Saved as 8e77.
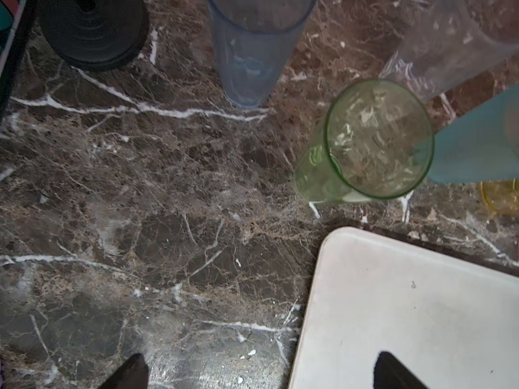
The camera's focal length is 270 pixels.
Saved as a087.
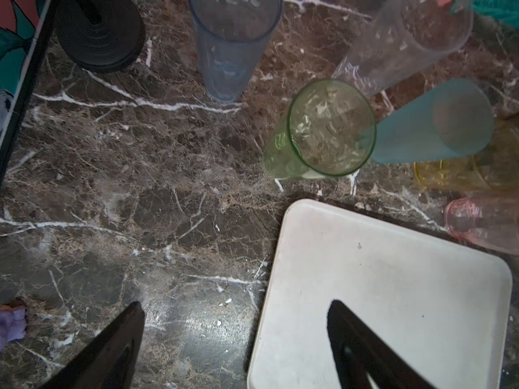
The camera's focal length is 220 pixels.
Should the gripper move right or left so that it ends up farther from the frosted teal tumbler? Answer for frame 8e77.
left
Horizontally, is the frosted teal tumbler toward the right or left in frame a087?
right
